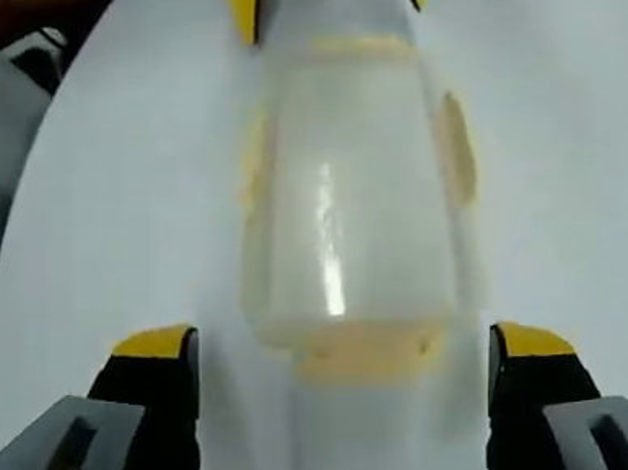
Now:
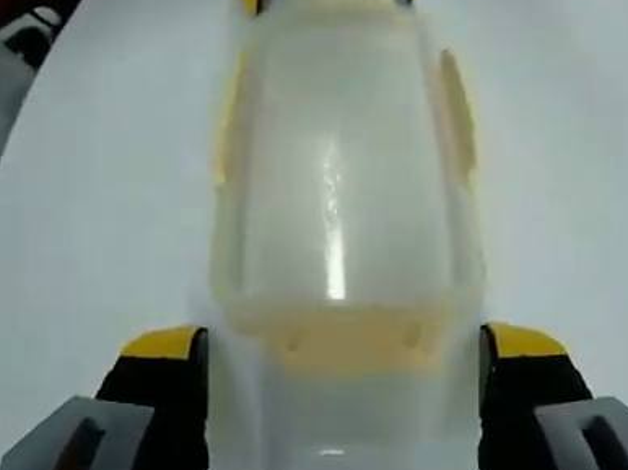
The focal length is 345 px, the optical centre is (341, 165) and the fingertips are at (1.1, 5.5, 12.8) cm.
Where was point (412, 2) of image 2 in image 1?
[412, 35]
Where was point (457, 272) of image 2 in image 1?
[461, 289]
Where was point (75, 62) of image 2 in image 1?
[86, 89]
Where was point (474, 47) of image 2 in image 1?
[470, 77]
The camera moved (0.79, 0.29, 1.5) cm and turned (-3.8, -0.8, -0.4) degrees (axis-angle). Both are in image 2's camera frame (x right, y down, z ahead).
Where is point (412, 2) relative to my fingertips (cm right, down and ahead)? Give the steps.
Match in image 1: (412, 35)
Lens distortion: too large to triangulate
Depth ~ 21.4 cm
Right of the camera ~ 4.8 cm
Down from the camera ~ -11.2 cm
Offset = (right, down, depth) - fingertips = (4.8, -11.2, 21.4) - (1.1, 5.5, 12.8) = (3.7, -16.7, 8.6) cm
Between the fingers? no
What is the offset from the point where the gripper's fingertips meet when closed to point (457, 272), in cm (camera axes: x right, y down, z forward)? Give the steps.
Match in image 1: (461, 289)
Lens distortion: too large to triangulate
Depth ~ 13.4 cm
Right of the camera ~ 4.9 cm
Down from the camera ~ 4.5 cm
Offset = (right, down, depth) - fingertips = (4.9, 4.5, 13.4) - (1.1, 5.5, 12.8) = (3.8, -1.0, 0.6) cm
Between the fingers? maybe
